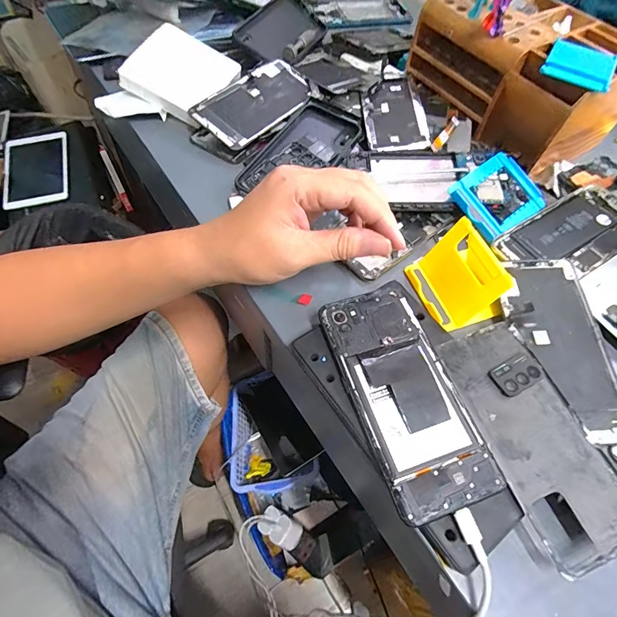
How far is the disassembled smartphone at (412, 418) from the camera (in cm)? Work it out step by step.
Edge pixels: (362, 294), (458, 510)
Actual span across the line of sight ≈ 16.7 cm
Span in the image = √((458 − 362)² + (510 − 294)²) = 236 px
Focal length ≈ 370 px
Depth = focal length × actual span ÷ span in the image = 370 × 16.7 ÷ 236 = 26.2 cm
